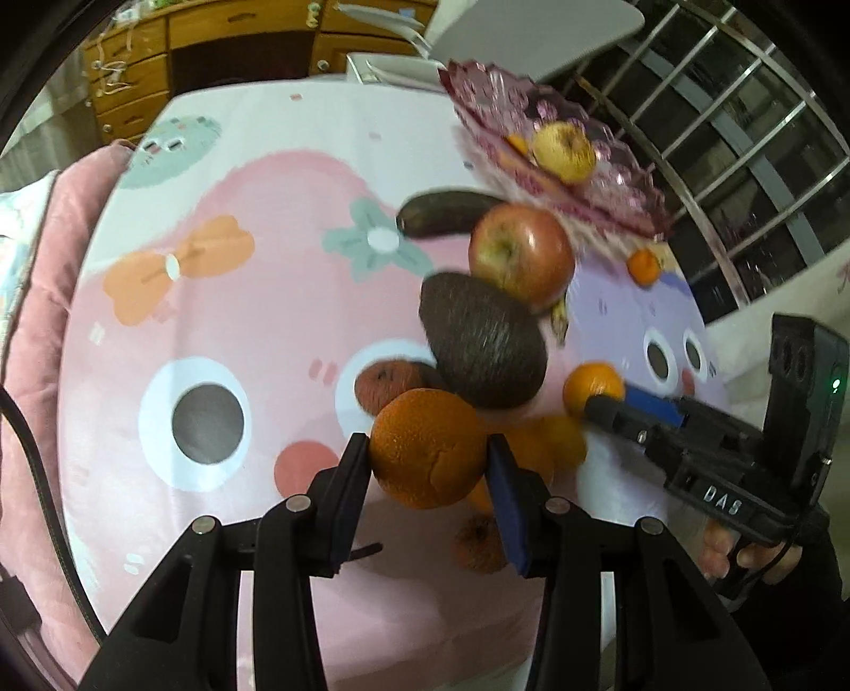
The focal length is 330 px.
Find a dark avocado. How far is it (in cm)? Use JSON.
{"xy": [485, 342], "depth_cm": 14.3}
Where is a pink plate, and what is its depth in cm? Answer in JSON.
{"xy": [497, 104], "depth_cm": 28.5}
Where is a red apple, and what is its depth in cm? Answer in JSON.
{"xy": [520, 250], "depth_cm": 16.7}
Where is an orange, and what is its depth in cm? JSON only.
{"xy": [588, 380], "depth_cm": 17.7}
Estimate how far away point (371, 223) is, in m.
0.206
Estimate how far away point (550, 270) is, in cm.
16.9
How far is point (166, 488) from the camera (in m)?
0.117
